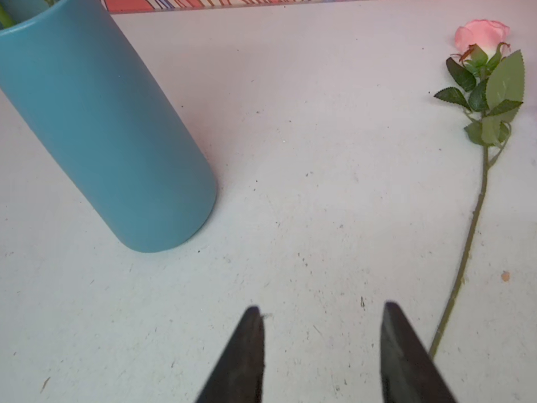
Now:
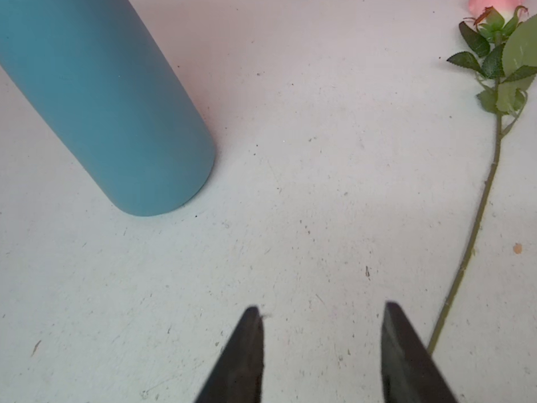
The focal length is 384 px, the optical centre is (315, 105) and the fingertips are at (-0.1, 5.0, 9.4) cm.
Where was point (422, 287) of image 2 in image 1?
[414, 316]
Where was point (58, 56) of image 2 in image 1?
[74, 109]
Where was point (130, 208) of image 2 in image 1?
[136, 245]
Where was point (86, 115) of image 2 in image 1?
[98, 160]
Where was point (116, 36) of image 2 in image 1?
[126, 88]
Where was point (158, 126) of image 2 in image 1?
[163, 167]
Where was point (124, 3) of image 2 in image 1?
[134, 58]
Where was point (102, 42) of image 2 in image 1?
[114, 94]
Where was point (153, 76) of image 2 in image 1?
[159, 122]
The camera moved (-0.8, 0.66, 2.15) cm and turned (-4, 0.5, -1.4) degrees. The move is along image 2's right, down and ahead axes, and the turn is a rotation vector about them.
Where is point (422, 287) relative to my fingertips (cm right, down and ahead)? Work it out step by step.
In image 1: (414, 316)
Lens distortion: small, but non-square pixels can throw off triangulation
Depth ≈ 26.9 cm
Right of the camera ≈ 7.5 cm
Down from the camera ≈ 11.9 cm
Offset = (right, down, depth) - fingertips = (7.5, 11.9, 26.9) - (-0.1, 5.0, 9.4) = (7.6, 6.9, 17.5) cm
Between the fingers? no
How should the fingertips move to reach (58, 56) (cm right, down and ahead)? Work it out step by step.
In image 1: (74, 109)
Lens distortion: small, but non-square pixels can throw off triangulation
Depth ≈ 21.6 cm
Right of the camera ≈ -14.4 cm
Down from the camera ≈ -2.6 cm
Offset = (right, down, depth) - fingertips = (-14.4, -2.6, 21.6) - (-0.1, 5.0, 9.4) = (-14.3, -7.6, 12.2) cm
Between the fingers? no
